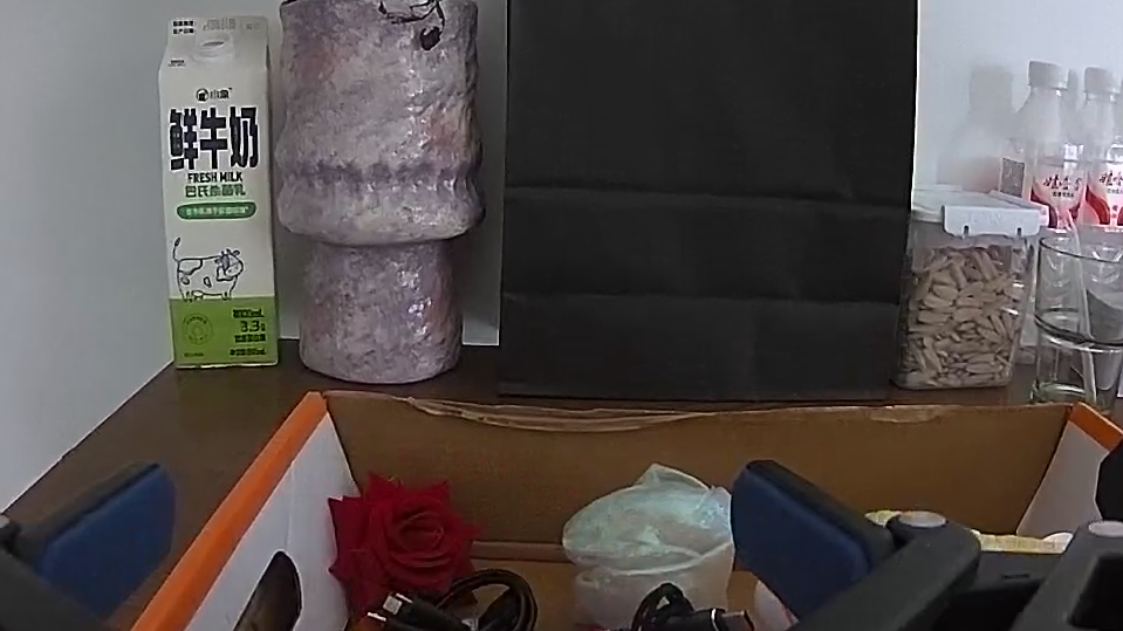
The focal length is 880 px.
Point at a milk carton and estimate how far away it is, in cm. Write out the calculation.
Pixel: (217, 149)
Opposite edges: (212, 19), (225, 365)
Span in the image = sqrt((225 - 212)**2 + (365 - 19)**2) = 346 px
True span ~ 23.3 cm
Depth = focal length * true span / span in the image = 880 * 23.3 / 346 = 59.3 cm
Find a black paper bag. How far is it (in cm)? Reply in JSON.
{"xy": [711, 38], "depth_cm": 49.5}
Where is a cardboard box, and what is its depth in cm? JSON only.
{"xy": [250, 614], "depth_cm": 23.2}
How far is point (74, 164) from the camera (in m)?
0.66
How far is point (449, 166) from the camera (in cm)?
52.7
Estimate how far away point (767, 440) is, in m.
0.32
